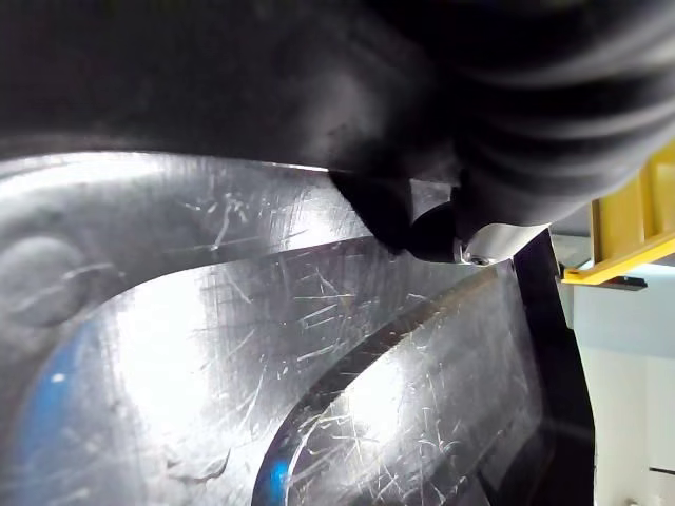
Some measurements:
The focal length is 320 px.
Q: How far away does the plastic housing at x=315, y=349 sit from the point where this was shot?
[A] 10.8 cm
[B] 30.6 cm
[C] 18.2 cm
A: A
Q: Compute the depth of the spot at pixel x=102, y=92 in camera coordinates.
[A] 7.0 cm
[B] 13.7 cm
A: A
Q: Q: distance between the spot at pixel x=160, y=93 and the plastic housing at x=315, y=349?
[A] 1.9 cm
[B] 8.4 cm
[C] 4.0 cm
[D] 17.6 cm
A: B
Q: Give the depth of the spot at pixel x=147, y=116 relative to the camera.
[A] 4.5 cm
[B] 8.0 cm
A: B
